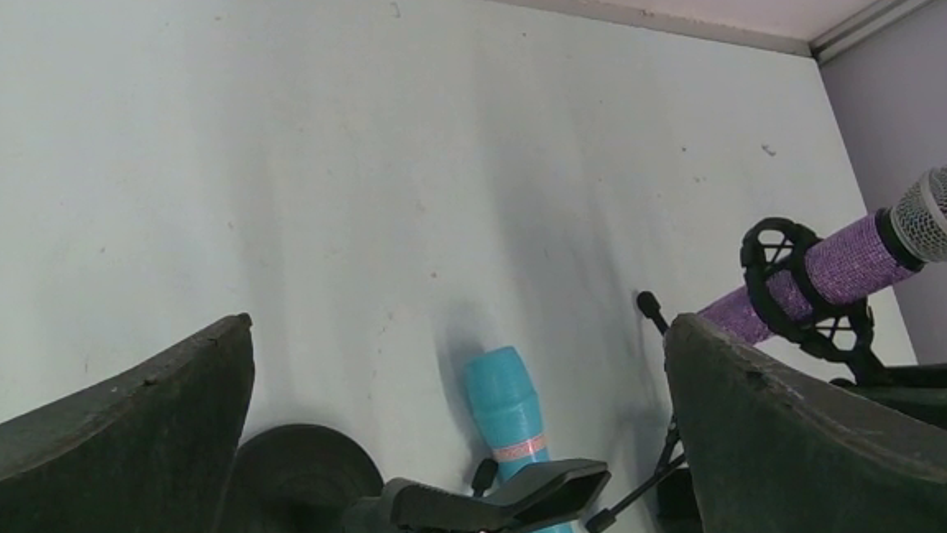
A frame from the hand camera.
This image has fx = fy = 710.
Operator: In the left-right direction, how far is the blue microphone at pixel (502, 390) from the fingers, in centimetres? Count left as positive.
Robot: -2.6
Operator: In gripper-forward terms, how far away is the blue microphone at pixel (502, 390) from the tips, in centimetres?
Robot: 14.2
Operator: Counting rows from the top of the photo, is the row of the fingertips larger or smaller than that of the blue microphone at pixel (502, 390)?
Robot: smaller
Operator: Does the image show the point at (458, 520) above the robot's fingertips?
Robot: no
